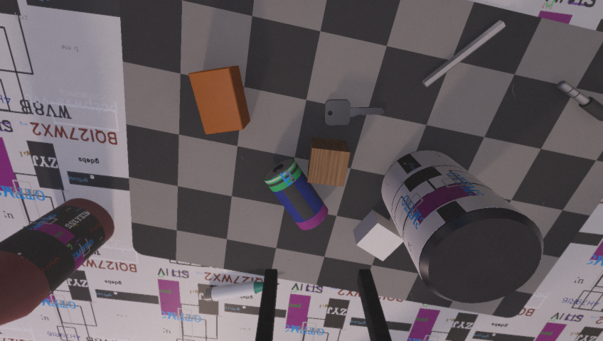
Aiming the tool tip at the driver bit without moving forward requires 121 millimeters right and 89 millimeters up.
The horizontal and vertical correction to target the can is 84 millimeters right and 2 millimeters up.
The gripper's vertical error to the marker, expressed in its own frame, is 159 millimeters down.
